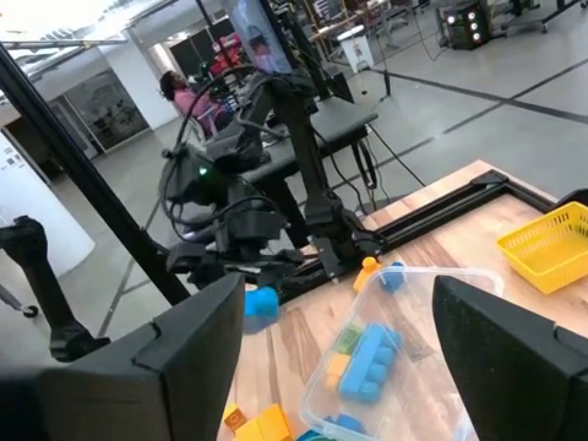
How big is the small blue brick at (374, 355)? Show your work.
Real span ~ 12.3 cm
Edges: (355, 400), (387, 328)
Span in pixels = sqrt((387 - 355)**2 + (400 - 328)**2) = 79 px
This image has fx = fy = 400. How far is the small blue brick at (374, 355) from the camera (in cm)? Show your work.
Distance = focal length * real span / span in pixels = 400 * 12.3 / 79 = 62.3 cm
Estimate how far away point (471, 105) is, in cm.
343.0
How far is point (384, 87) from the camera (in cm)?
482.2
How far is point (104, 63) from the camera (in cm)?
515.3
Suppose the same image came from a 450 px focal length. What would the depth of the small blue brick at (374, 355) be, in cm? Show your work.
Distance = focal length * real span / span in pixels = 450 * 12.3 / 79 = 70.1 cm
